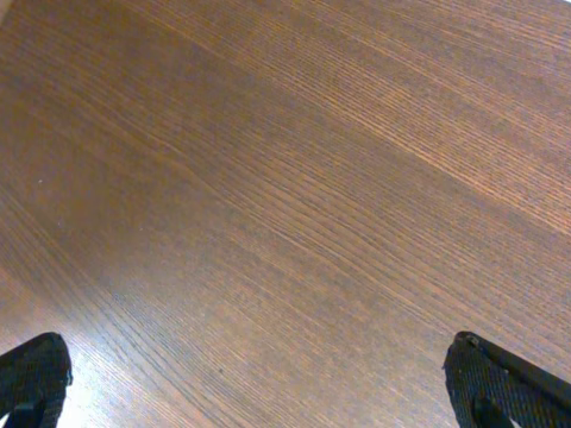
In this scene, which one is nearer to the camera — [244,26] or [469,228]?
[469,228]

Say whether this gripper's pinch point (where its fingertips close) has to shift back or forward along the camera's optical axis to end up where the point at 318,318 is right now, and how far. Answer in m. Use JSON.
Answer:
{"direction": "forward", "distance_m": 0.212}

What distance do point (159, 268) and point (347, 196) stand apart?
6.77 inches

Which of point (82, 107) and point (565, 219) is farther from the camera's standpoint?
point (82, 107)

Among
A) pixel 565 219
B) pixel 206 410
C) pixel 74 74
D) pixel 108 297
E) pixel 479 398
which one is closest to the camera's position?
pixel 479 398

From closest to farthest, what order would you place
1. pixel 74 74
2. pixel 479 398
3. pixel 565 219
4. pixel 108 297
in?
pixel 479 398
pixel 565 219
pixel 108 297
pixel 74 74

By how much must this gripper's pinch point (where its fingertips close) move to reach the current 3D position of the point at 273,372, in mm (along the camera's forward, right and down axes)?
(215, -4, 94)

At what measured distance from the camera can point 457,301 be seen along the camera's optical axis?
0.291 metres

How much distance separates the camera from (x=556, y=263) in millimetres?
283

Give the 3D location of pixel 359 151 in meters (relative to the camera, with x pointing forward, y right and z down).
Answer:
(0.311, 0.058, -0.050)

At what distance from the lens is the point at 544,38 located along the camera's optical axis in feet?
0.964

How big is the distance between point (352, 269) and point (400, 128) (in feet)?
0.379

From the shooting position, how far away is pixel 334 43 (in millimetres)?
320

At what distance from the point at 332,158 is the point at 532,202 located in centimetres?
14.8

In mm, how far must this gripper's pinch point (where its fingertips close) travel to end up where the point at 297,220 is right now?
223

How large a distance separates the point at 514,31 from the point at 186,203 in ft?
0.952

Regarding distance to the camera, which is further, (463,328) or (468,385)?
(463,328)

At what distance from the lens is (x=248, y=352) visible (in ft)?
1.032

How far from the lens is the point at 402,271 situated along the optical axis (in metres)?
0.299

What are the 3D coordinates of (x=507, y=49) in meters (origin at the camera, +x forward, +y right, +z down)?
(0.298, 0.166, -0.124)

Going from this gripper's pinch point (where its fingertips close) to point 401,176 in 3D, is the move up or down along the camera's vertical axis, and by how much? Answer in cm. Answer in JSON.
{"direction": "up", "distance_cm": 6.3}

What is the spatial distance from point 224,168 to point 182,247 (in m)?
0.078

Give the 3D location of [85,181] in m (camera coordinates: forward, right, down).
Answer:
(0.351, -0.188, -0.031)

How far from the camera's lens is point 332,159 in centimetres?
31.4

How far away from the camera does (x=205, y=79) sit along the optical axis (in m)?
0.337

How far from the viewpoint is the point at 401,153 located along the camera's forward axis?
30.5cm

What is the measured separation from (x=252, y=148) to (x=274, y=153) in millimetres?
19
